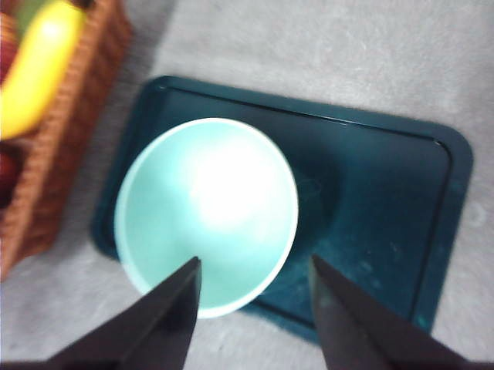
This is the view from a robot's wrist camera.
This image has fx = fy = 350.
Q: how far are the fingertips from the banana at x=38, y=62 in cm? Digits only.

26.3

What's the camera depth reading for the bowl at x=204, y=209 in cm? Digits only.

27.0

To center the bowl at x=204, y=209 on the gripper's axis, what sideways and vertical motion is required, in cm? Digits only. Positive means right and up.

-3.8, -4.4

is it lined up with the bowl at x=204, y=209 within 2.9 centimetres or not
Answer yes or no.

no

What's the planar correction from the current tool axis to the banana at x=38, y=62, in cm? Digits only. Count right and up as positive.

-17.1, 6.2

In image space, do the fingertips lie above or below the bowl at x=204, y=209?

below

